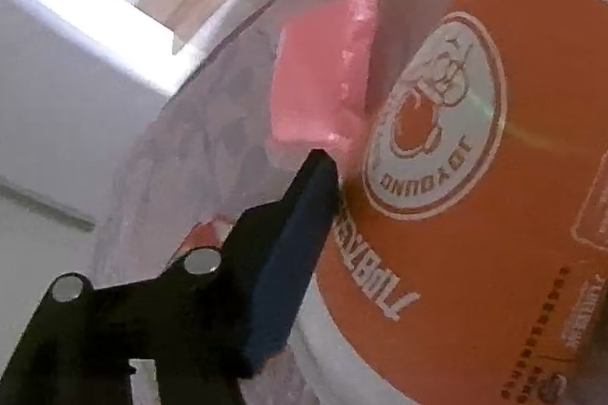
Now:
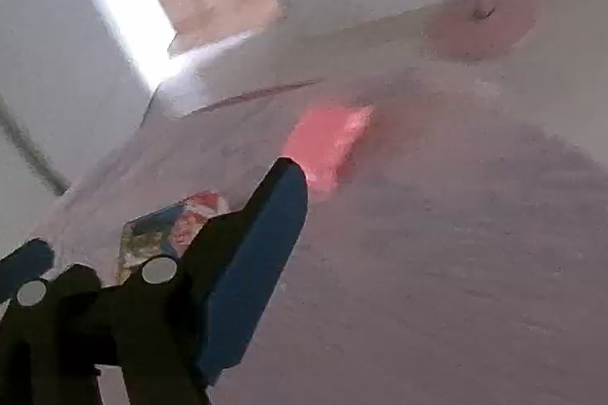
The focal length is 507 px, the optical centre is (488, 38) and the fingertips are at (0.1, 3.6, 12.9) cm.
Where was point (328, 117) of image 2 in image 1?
[323, 31]
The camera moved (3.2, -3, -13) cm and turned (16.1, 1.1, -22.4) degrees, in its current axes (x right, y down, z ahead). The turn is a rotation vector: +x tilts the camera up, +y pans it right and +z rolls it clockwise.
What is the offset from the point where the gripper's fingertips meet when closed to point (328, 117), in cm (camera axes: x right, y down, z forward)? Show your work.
Match in image 1: (323, 31)
Lens distortion: too large to triangulate
Estimated depth ≈ 30.7 cm
Right of the camera ≈ -10.1 cm
Down from the camera ≈ 5.0 cm
Offset = (right, down, depth) - fingertips = (-10.1, 5.0, 30.7) - (0.1, 3.6, 12.9) = (-10.2, 1.4, 17.8) cm
Would the fingertips close on that exact spot? no
